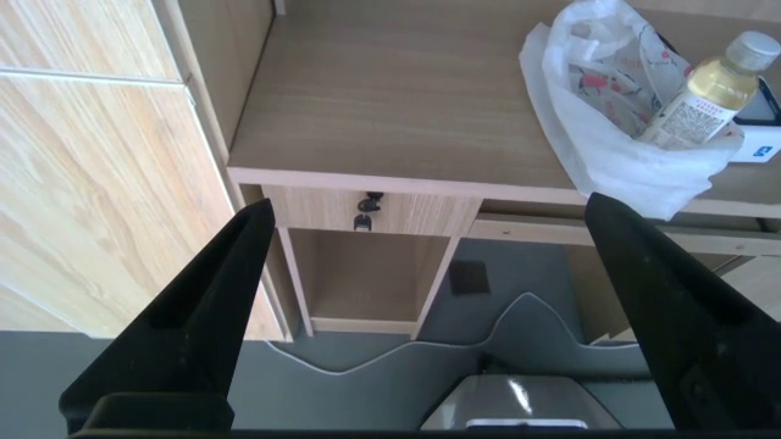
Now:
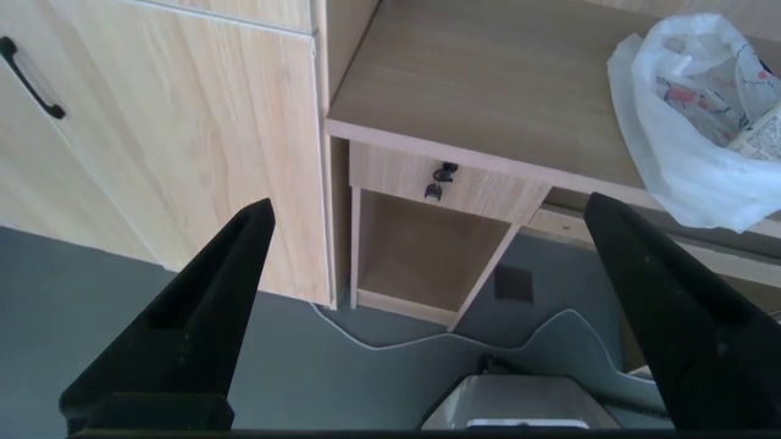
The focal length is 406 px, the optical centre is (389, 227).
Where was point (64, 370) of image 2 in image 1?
out of view
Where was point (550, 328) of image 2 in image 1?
[510, 316]
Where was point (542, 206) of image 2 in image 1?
[478, 217]
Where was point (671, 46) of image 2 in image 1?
[577, 33]
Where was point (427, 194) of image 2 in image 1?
[356, 225]
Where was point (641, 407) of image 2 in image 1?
[605, 376]
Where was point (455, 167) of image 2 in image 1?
[380, 195]
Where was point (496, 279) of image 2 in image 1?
[450, 276]
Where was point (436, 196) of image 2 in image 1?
[365, 226]
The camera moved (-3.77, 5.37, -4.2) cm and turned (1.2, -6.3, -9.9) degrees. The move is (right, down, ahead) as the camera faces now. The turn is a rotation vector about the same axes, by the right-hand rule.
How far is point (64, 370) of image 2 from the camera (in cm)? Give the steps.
Same point in image 1: out of view, so can't triangulate
Depth: about 100.9 cm
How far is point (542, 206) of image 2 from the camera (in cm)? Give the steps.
Same point in image 1: (478, 217)
Lens distortion: small
Corrected for the turn = (478, 217) rotated by (-1.2, 6.3, 9.9) degrees = (526, 245)
Shift in y = 245 - 206 = 39 px
Pixels from centre = 245 - 227 = 18 px
Depth = (focal length * move down - pixels from centre * move ahead) / shift = (406 * 5.37 - 18 * (-4.2)) / 39 = (2180.22 - (-75.6)) / 39 = 2255.82 / 39 = 57.8 cm
